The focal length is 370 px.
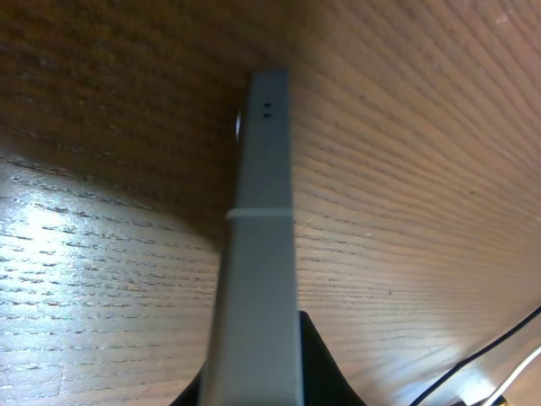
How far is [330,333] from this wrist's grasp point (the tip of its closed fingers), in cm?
8.8

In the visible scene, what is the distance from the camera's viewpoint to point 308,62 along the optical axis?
0.252ft

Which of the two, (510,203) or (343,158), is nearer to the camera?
(343,158)

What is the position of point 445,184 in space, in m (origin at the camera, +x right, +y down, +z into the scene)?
(0.065, -0.007, 0.136)

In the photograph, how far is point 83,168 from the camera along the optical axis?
0.069 metres

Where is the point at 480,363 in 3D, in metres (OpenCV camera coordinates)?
(0.254, 0.195, 0.442)

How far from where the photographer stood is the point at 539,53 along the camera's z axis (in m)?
0.112

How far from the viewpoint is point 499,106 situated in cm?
12.1

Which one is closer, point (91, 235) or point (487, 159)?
point (91, 235)

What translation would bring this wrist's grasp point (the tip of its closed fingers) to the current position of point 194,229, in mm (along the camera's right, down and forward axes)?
(-17, -27, -4)

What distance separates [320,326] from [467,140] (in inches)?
3.80

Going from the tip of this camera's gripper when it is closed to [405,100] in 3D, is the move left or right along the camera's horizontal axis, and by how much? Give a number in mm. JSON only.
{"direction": "right", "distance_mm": 38}

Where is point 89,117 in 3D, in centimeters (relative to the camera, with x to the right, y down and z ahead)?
(-3.2, -1.5, 6.3)

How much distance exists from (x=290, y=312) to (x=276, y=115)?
0.036m

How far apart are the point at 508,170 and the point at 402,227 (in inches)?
2.18

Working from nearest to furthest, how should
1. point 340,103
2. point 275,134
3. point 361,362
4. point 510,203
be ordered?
point 275,134
point 340,103
point 510,203
point 361,362

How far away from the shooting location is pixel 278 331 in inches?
1.96

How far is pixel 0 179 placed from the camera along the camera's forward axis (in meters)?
0.063

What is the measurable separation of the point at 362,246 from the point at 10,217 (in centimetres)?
10.7

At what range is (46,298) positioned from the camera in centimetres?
8.3

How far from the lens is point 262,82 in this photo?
0.072 meters

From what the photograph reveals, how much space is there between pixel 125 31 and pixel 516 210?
0.652ft

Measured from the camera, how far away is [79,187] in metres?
0.070

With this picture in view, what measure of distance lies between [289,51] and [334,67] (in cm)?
1.3

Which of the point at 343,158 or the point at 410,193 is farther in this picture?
the point at 410,193

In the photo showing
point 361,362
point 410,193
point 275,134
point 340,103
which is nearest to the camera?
point 275,134

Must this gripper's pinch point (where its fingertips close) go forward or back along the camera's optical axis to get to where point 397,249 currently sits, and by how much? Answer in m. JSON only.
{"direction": "forward", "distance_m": 0.055}
